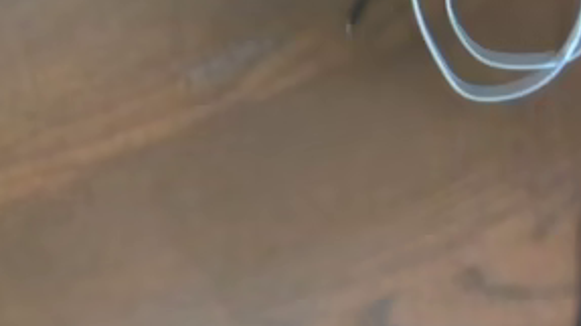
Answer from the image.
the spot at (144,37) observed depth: 57.3 cm
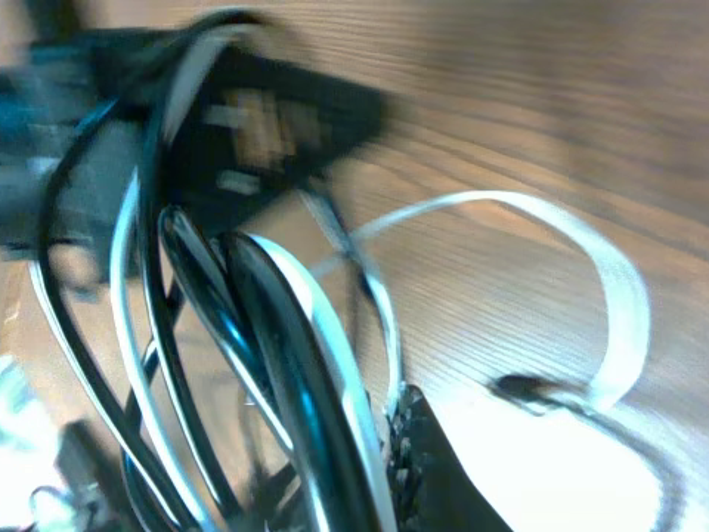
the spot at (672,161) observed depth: 22.3 cm
